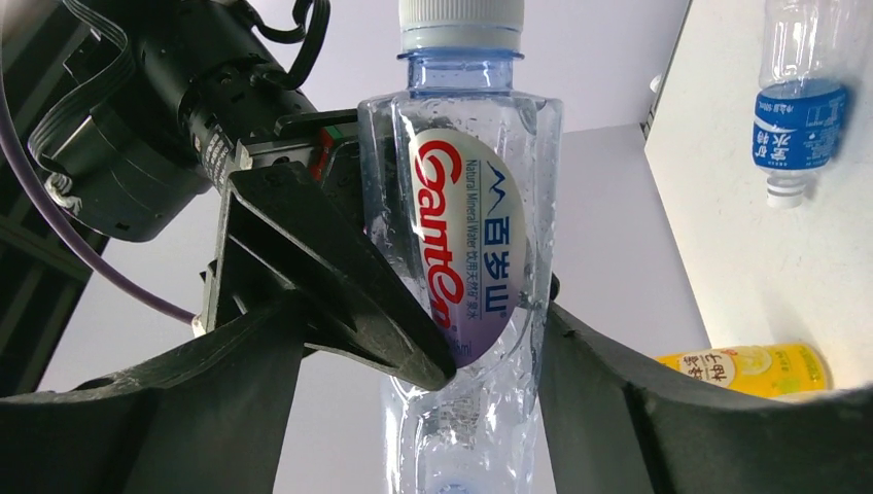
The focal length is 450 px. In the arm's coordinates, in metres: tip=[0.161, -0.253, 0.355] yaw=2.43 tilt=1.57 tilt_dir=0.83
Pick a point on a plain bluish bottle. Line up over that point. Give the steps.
Plain bluish bottle: pixel (459, 134)
Going straight down, the gripper lands at: (418, 303)
Gap right in the picture ≈ -0.065 m (as if seen from straight overhead; perspective puts the point's pixel right of the landing spot)
Gap up in the picture ≈ 0.002 m
Picture right, in the arm's axes = (cos(yaw), sin(yaw)) = (cos(2.43), sin(2.43)) = (-0.757, 0.653)
Picture up, in the arm's axes = (-sin(yaw), cos(yaw)) = (-0.653, -0.757)
Move = gap right × picture right + gap up × picture up = -0.065 × (-0.757, 0.653) + 0.002 × (-0.653, -0.757) = (0.048, -0.044) m
Target = tip + move = (0.161, -0.253) + (0.048, -0.044) = (0.209, -0.297) m
Distance to move = √(0.048² + (-0.044)²) = 0.065 m
Lined up before moving (within 0.02 m)? 0.065 ≥ 0.02, so no
